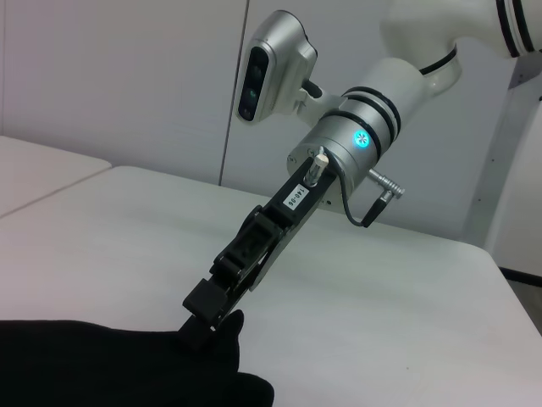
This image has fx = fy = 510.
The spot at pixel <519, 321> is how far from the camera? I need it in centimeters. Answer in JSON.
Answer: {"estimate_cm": 55.6}
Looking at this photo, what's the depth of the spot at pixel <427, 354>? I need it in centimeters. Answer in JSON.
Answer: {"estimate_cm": 46.1}
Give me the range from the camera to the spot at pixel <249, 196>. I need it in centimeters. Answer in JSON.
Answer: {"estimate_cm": 81.0}
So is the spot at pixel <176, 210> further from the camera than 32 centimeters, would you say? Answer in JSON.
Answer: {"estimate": true}
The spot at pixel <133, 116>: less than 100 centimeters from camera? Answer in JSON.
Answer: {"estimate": true}
